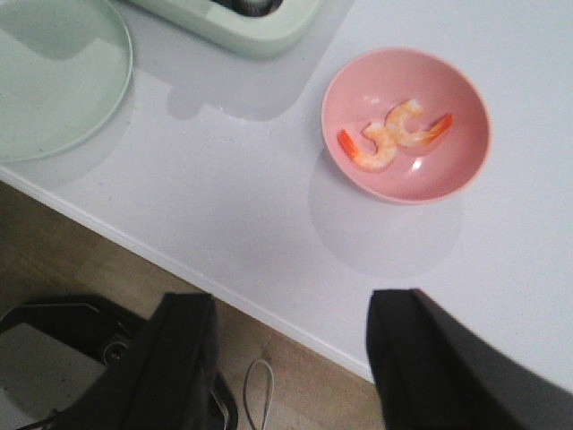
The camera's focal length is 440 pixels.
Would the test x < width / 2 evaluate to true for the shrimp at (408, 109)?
no
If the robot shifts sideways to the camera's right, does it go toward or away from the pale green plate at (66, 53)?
away from
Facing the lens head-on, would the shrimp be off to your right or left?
left
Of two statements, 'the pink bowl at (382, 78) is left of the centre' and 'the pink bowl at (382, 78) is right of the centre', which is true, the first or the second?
the second
